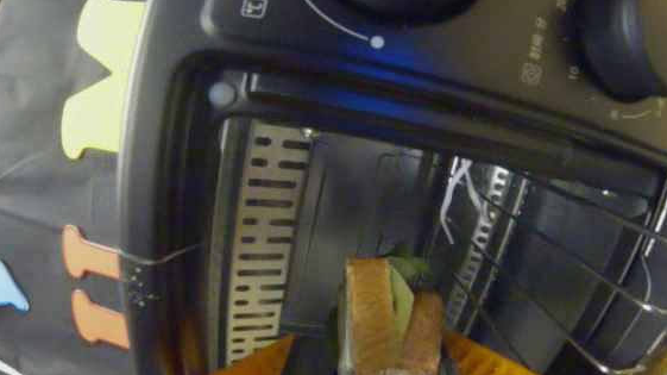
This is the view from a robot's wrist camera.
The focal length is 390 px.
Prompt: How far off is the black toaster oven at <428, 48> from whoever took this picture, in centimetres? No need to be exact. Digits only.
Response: 7

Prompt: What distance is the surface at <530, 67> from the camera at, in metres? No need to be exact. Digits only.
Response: 0.07

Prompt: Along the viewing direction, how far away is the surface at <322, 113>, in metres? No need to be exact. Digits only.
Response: 0.07

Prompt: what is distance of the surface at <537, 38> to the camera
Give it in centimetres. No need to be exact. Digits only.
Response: 7

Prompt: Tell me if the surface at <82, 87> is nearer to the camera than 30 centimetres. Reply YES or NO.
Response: NO.

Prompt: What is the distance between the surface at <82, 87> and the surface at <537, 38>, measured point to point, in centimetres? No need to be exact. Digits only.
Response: 77

